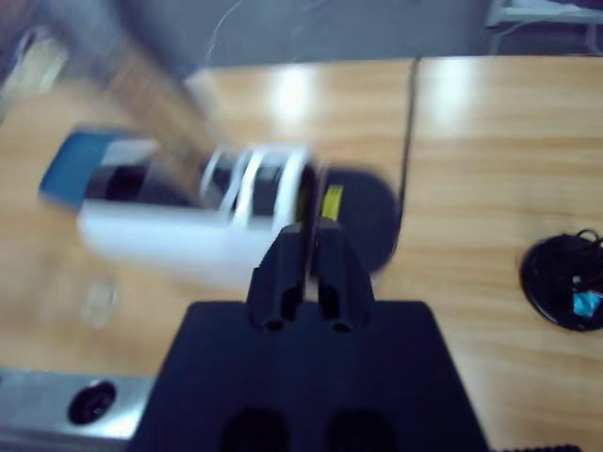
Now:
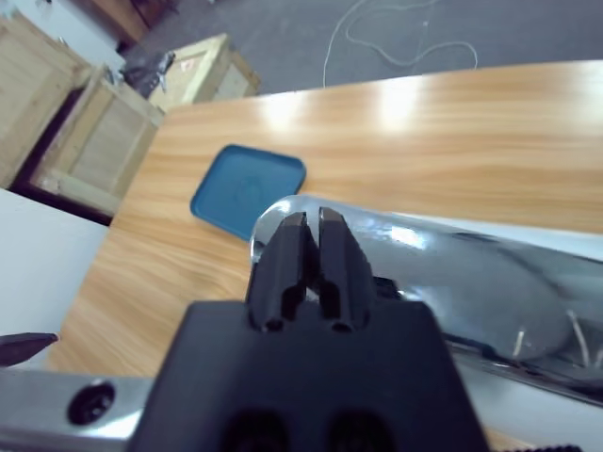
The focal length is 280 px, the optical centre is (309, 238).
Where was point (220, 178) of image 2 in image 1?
[70, 162]
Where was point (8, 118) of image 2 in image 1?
out of view
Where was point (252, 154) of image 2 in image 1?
[102, 139]
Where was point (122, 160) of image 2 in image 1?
out of view
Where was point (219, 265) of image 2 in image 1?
[68, 242]
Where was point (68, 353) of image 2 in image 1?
out of view
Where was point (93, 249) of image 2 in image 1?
out of view
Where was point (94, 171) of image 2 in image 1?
out of view
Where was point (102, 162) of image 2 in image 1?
out of view
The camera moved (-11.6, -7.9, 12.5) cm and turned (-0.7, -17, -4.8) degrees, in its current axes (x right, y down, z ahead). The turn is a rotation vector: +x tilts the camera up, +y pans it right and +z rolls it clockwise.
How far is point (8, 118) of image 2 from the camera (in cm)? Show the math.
Match in image 1: out of view, so can't triangulate
Depth by eye ≈ 89.0 cm
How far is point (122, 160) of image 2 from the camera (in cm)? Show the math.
Match in image 1: out of view, so can't triangulate
Depth by eye ≈ 119.9 cm
